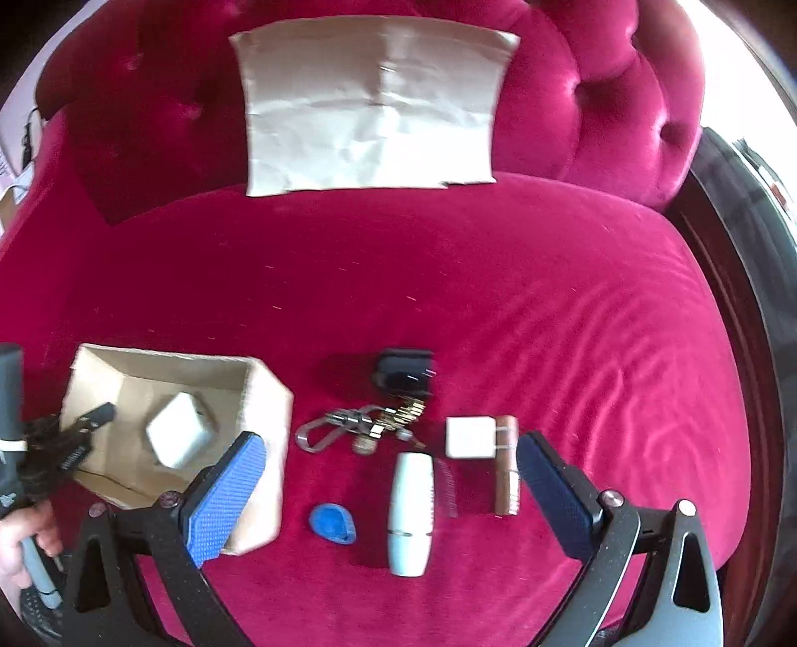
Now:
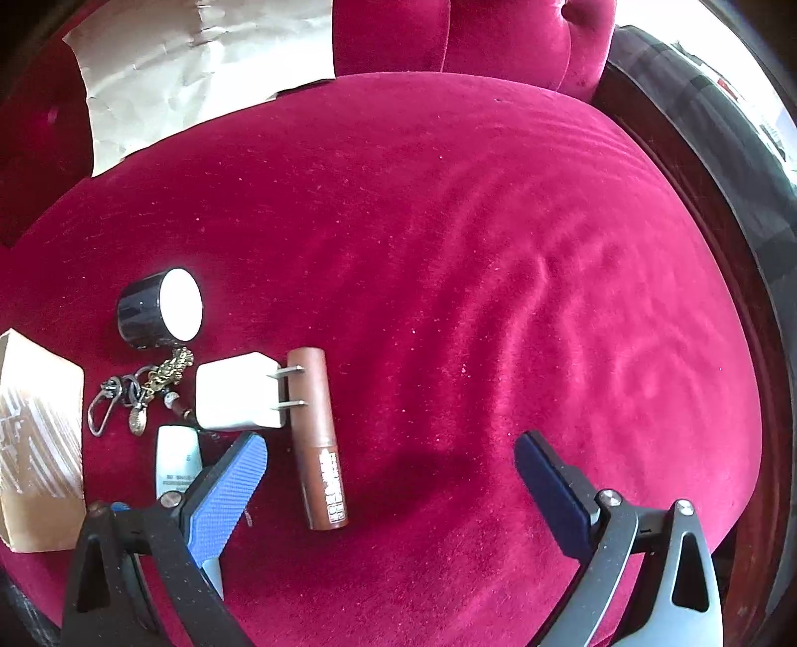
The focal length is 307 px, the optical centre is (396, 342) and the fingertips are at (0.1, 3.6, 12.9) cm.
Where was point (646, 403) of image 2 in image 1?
[663, 464]
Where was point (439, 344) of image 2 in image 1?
[566, 419]
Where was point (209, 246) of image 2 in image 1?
[428, 325]
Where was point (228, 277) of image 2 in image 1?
[448, 355]
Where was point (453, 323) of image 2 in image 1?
[573, 408]
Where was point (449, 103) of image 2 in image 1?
[575, 231]
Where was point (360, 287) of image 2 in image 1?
[530, 380]
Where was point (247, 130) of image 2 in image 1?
[433, 218]
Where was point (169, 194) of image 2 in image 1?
[373, 261]
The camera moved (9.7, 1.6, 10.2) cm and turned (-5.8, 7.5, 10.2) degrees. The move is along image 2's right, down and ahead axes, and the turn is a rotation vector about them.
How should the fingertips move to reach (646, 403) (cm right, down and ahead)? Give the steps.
Same point in image 1: (663, 464)
Lens distortion: too large to triangulate
Depth by eye ≈ 13.8 cm
Right of the camera ≈ 15.2 cm
Down from the camera ≈ 3.7 cm
Offset = (right, down, depth) − fingertips = (15.2, 3.7, 13.8) − (0.1, 3.6, 12.9) = (15.1, 0.1, 0.9) cm
Is that point where the fingertips would close? no
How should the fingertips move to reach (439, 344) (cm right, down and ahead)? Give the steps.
Same point in image 1: (566, 419)
Lens distortion: too large to triangulate
Depth by eye ≈ 13.8 cm
Right of the camera = (x − centre x) × depth ÷ focal length = (439 − 396) × 13.8 ÷ 307 = 1.9 cm
Down from the camera = (y − centre y) × depth ÷ focal length = (344 − 342) × 13.8 ÷ 307 = 0.1 cm
Offset = (right, down, depth) − fingertips = (1.9, 0.1, 13.8) − (0.1, 3.6, 12.9) = (1.8, -3.5, 0.9) cm
Is that point where the fingertips would close? no
